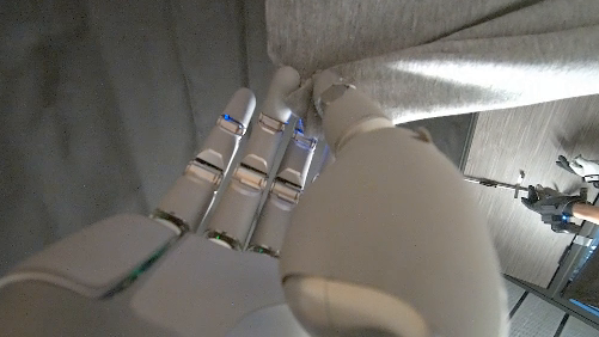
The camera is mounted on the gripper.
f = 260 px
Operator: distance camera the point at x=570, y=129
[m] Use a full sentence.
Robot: From the lens, the point at x=570, y=129 is about 1.46 m away.
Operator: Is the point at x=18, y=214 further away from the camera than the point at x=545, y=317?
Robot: No
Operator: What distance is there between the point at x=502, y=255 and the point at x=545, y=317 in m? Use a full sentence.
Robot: The point at x=502, y=255 and the point at x=545, y=317 are 0.37 m apart.
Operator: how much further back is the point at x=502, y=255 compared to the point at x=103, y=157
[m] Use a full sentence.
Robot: The range offset of the point at x=502, y=255 beyond the point at x=103, y=157 is 1.45 m.
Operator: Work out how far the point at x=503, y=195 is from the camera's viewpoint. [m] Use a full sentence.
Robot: The point at x=503, y=195 appears at a camera distance of 1.67 m.
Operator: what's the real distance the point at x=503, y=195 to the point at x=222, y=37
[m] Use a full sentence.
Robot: The 3D distance between the point at x=503, y=195 and the point at x=222, y=37 comes to 1.89 m.
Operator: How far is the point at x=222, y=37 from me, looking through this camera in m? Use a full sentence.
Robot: The distance from the camera to the point at x=222, y=37 is 0.37 m.
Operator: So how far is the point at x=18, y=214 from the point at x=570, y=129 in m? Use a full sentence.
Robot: The point at x=570, y=129 lies at a distance from the point at x=18, y=214 of about 2.10 m.
